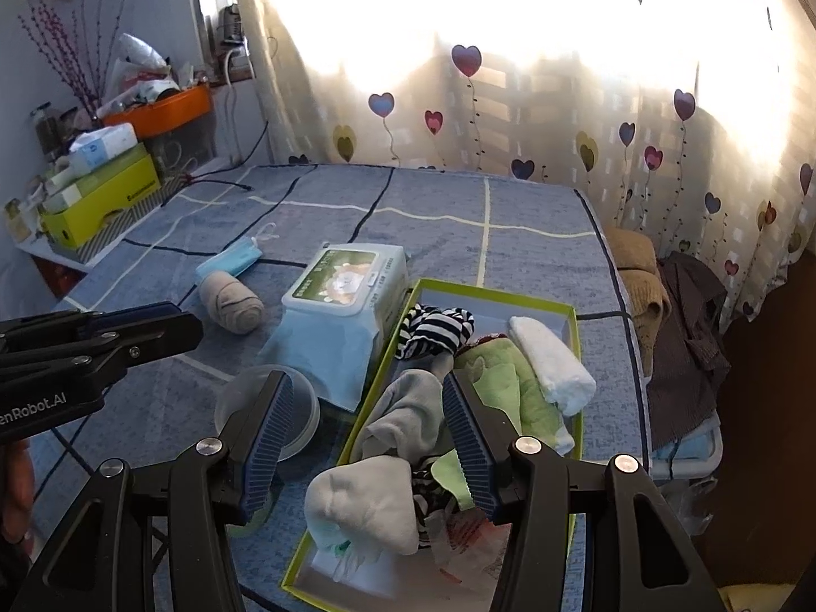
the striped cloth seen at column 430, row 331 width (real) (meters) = 0.034
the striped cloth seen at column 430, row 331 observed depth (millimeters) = 243
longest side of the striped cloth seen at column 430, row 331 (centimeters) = 5.7
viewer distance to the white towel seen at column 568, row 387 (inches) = 7.8
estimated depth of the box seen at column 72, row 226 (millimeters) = 503
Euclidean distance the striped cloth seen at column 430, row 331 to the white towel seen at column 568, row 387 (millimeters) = 107
